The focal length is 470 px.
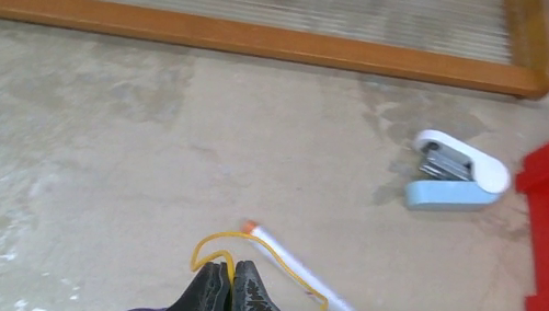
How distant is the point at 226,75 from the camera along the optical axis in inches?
13.64

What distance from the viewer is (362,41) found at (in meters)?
0.351

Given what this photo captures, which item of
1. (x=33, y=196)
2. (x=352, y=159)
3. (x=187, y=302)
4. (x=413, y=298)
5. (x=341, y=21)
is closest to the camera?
(x=187, y=302)

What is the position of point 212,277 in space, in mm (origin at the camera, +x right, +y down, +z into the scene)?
(-16, 32, 121)

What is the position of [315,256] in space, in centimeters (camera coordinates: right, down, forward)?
(2.6, 6.7, 30.6)

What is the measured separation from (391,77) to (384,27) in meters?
0.047

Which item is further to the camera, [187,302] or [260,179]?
[260,179]

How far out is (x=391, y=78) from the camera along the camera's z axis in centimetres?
37.3

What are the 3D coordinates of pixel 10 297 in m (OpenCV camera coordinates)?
(-0.154, 0.083, 0.262)

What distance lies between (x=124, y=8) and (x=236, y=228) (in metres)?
0.168

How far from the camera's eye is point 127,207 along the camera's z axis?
0.969ft

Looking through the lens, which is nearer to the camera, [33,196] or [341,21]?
[33,196]

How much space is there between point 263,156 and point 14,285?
0.573ft

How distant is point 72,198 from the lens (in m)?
0.291

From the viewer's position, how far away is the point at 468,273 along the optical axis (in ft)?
1.057

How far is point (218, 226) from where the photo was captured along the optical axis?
0.990ft

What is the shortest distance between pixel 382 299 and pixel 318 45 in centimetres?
18.0

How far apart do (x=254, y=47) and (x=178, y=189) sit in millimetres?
112

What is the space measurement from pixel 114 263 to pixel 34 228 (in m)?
0.054

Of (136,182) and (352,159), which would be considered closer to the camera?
(136,182)

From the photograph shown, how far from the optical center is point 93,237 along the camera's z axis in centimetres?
28.4

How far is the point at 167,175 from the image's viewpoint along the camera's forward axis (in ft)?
1.012

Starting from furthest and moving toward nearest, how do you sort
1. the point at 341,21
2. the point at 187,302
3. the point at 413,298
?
the point at 341,21
the point at 413,298
the point at 187,302
